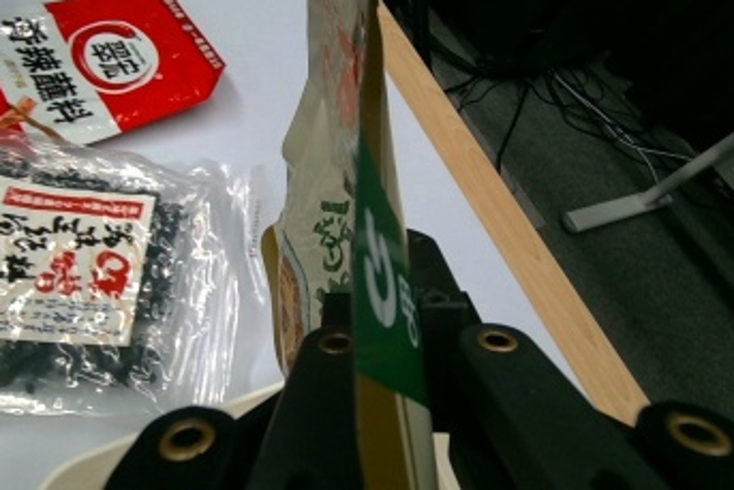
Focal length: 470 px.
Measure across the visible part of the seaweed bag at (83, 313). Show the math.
Actual size: about 17.4 cm
Edges: (83, 148), (83, 414)
Size in pixels = 414 - 148 = 266 px
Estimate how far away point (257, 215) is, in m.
0.34
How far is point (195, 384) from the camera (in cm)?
28.9
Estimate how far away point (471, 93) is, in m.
1.63
